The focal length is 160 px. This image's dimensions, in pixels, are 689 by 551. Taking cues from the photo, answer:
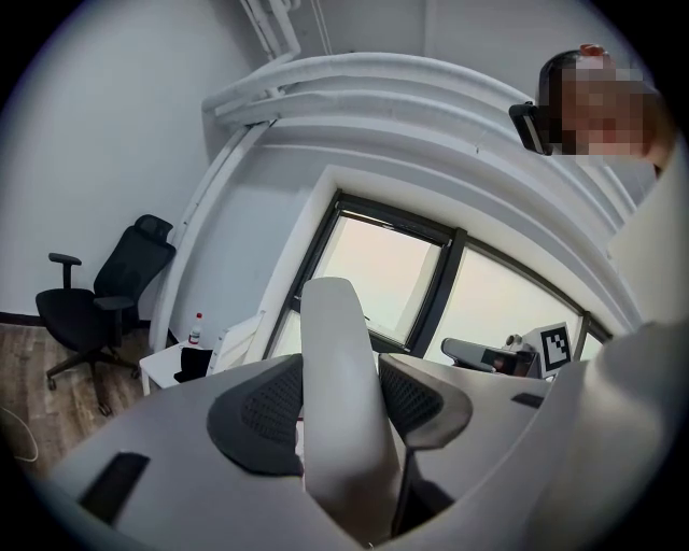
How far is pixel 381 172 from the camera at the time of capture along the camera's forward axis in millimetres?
823

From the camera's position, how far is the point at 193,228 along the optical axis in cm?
83.6

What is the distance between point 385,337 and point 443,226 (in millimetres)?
844

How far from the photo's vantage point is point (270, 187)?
38.84 inches

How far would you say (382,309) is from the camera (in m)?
1.078

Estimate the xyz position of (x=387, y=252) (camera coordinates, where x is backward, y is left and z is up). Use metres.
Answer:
(-1.123, -0.323, 0.166)

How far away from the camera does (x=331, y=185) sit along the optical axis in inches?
41.18

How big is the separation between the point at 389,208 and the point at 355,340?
114.9 cm

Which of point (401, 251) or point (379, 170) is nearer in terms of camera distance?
point (379, 170)

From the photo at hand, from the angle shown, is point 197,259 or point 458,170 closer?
point 458,170

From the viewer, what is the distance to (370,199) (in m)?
1.118

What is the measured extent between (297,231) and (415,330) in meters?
0.944

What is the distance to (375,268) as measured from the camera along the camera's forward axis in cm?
112.7

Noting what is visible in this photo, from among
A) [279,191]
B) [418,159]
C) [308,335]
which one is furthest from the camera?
[279,191]

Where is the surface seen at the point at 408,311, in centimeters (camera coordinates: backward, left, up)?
(-103.7, -45.3, -24.5)

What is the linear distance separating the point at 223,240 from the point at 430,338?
1.536 m

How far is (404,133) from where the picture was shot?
697mm

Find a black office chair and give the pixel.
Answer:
(102, 312)
